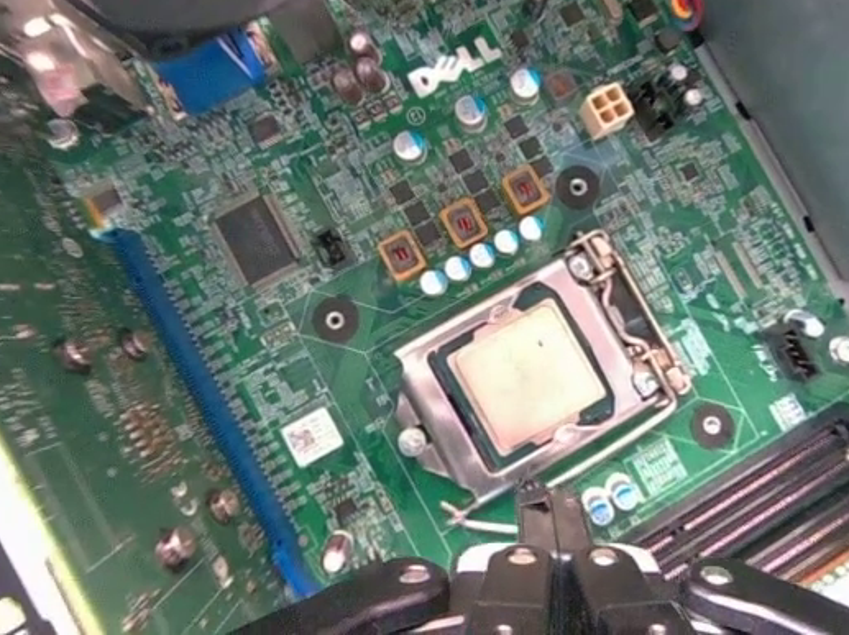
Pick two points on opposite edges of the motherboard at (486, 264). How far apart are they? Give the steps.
Actual span: about 18.2 cm
Opposite edges: (18, 465), (753, 151)
Span in the image = sqrt((753 - 18)^2 + (465 - 151)^2) = 799 px
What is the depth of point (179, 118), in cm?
17.6
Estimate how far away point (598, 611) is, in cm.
8.5
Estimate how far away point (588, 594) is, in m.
0.090
